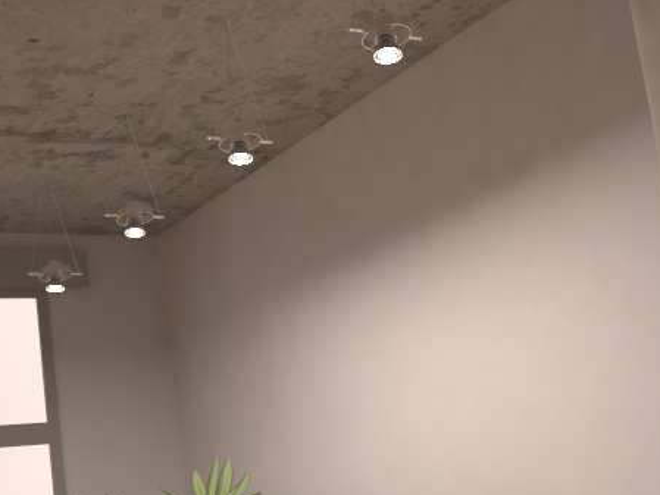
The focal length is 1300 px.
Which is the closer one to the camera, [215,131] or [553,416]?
[553,416]

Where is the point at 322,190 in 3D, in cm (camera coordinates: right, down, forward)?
(-3, -23, 525)

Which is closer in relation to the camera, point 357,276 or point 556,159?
point 556,159

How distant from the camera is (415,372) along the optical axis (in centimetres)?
469

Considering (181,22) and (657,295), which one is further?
(181,22)

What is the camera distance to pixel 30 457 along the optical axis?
19.4ft

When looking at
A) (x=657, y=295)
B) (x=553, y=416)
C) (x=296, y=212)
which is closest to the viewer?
(x=657, y=295)

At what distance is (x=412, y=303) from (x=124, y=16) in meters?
1.47

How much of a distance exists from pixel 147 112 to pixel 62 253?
1.58 metres

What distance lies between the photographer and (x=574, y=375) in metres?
3.98

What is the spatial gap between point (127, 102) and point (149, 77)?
23 centimetres

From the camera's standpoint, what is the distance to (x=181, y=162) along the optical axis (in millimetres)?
5481

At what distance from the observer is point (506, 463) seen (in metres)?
4.25

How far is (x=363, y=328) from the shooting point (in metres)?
4.98

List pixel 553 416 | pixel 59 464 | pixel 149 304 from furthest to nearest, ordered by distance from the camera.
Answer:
pixel 149 304 → pixel 59 464 → pixel 553 416

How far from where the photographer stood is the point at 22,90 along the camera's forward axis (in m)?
4.50

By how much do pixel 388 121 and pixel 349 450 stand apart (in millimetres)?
1290

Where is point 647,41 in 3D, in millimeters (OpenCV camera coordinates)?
(684, -443, 2781)

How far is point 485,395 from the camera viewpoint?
4346mm

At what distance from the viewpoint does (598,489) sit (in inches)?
153

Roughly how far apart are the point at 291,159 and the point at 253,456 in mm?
1323

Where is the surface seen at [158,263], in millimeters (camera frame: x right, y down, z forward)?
(-858, 83, 6533)

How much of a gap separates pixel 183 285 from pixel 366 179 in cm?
165
